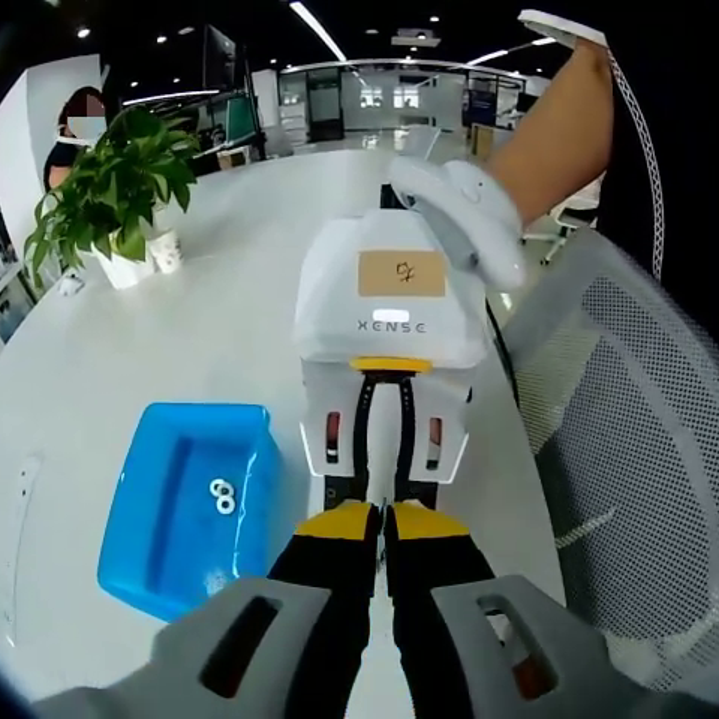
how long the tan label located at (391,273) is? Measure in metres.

It's about 0.025 metres long.

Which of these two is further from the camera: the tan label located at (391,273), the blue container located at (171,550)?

That would be the blue container.

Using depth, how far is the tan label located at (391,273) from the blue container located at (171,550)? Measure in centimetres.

About 25.9 centimetres, straight-line.

